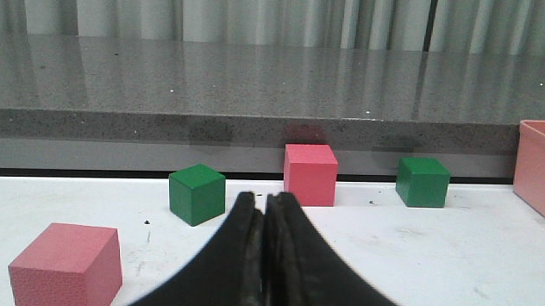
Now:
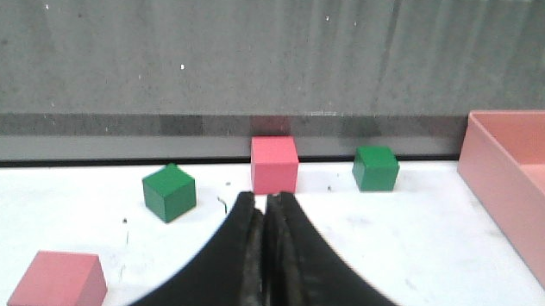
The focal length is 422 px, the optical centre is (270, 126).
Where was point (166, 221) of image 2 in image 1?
[192, 224]
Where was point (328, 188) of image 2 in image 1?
[371, 202]
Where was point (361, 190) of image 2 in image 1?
[408, 205]
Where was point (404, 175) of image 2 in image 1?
[453, 194]
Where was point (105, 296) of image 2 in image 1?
[119, 289]
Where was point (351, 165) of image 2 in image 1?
[394, 184]
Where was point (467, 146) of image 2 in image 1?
[522, 160]
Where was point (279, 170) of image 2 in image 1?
[317, 172]
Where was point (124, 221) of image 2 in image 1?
[146, 222]
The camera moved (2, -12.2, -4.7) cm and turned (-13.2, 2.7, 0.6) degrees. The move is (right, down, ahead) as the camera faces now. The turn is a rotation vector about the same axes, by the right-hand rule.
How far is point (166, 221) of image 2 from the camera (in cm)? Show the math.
Same point in image 1: (192, 224)
Lens distortion: small
Corrected for the turn = (192, 224) rotated by (13.2, -2.7, -0.6) degrees = (174, 126)
Shift in y = 126 - 221 = -95 px
Pixels from centre = 126 - 126 = 0 px
Depth = (focal length × move down - pixels from centre × move ahead) / shift = (422 × (-12.2) - 0 × (-4.7)) / (-95) = (-5148.4 - 0) / (-95) = -5148.4 / (-95) = 54.2 cm
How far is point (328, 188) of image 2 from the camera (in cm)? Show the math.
Same point in image 1: (371, 202)
Lens distortion: small
Corrected for the turn = (371, 202) rotated by (13.2, -2.7, -0.6) degrees = (349, 103)
Shift in y = 103 - 188 = -85 px
Pixels from centre = 103 - 126 = -23 px
Depth = (focal length × move down - pixels from centre × move ahead) / shift = (422 × (-12.2) - (-23) × (-4.7)) / (-85) = (-5148.4 - 108.1) / (-85) = -5256.5 / (-85) = 61.8 cm
